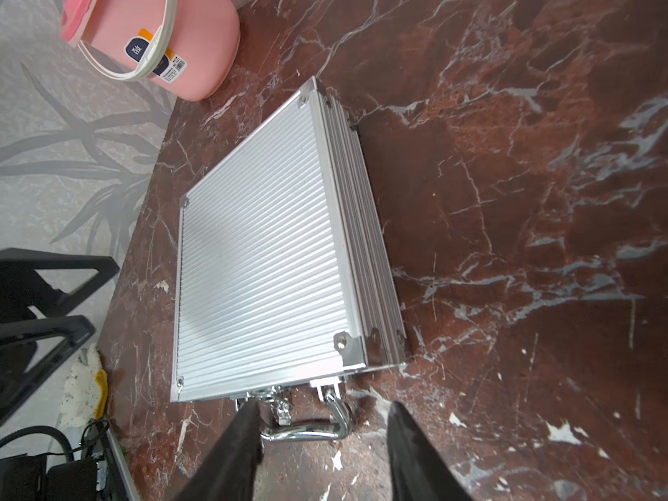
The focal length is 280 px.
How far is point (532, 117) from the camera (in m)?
0.18
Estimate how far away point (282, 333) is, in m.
0.18
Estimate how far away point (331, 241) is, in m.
0.18
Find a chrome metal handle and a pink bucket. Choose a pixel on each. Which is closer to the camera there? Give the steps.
Chrome metal handle: at (313, 430), depth ≈ 22.2 cm
Pink bucket: at (185, 53), depth ≈ 41.1 cm
Comparison: 22.2 < 41.1
Answer: chrome metal handle
